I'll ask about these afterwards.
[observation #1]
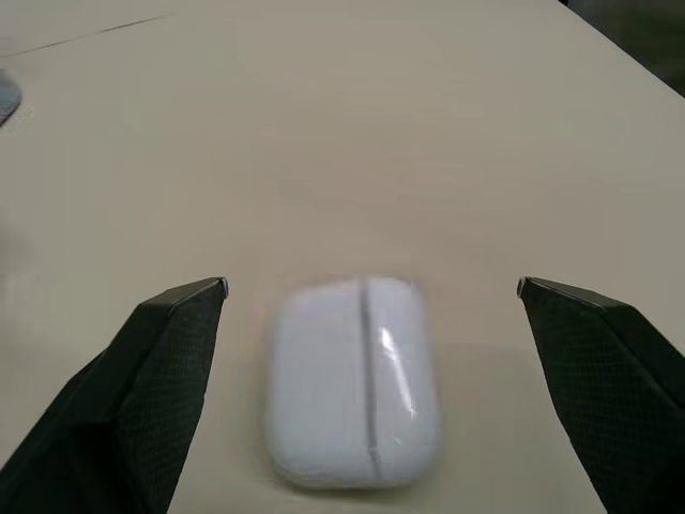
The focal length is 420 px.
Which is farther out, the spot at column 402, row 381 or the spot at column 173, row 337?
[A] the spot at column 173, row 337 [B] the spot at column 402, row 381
[B] the spot at column 402, row 381

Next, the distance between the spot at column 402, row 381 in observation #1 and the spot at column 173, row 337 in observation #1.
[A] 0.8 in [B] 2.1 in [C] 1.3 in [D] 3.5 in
[B] 2.1 in

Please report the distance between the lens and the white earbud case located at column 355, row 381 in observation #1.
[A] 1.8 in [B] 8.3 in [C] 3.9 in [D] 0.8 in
[C] 3.9 in

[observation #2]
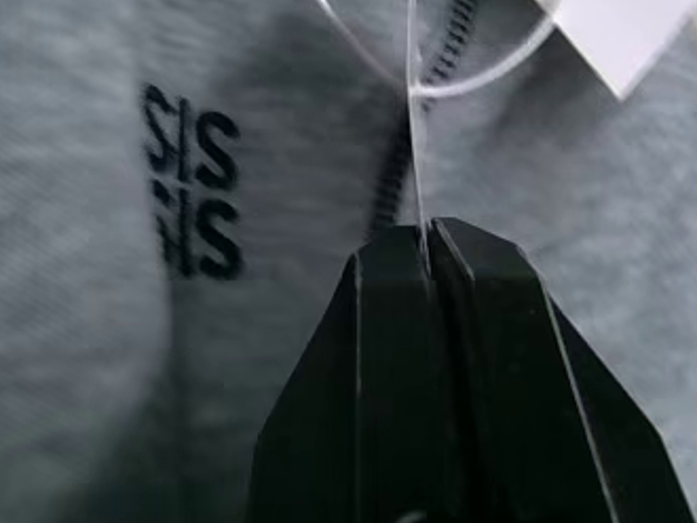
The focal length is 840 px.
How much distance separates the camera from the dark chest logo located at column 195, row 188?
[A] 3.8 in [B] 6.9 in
[A] 3.8 in

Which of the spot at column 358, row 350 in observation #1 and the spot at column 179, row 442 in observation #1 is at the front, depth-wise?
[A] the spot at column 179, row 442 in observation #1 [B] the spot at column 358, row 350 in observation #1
[A] the spot at column 179, row 442 in observation #1

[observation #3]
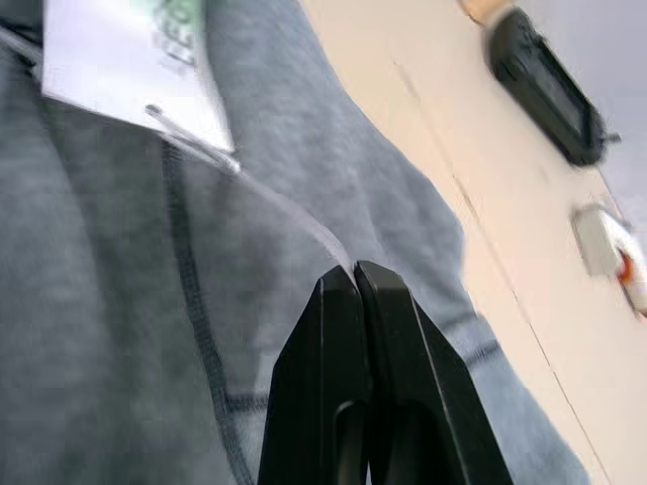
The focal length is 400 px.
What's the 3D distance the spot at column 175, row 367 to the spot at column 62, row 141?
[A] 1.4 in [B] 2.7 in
[B] 2.7 in

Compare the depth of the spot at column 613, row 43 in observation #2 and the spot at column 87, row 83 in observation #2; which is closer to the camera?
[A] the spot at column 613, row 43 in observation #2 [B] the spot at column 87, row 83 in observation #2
[B] the spot at column 87, row 83 in observation #2

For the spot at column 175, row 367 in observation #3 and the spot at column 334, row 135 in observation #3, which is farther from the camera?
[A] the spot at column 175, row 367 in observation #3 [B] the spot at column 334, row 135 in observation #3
[B] the spot at column 334, row 135 in observation #3

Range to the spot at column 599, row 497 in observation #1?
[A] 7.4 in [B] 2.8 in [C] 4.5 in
[B] 2.8 in

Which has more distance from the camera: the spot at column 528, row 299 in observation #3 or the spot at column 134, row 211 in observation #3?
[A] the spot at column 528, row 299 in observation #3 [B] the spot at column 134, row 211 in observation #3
[A] the spot at column 528, row 299 in observation #3

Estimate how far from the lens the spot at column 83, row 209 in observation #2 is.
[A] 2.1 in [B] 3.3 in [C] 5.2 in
[B] 3.3 in

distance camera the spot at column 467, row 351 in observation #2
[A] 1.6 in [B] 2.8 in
[B] 2.8 in

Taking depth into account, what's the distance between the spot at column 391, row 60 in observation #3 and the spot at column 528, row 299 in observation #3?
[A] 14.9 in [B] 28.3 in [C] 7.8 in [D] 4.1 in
[C] 7.8 in

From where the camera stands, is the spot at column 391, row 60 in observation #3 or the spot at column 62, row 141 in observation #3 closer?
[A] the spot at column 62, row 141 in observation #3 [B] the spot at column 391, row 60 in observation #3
[A] the spot at column 62, row 141 in observation #3

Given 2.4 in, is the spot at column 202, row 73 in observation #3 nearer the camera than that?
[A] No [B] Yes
[A] No

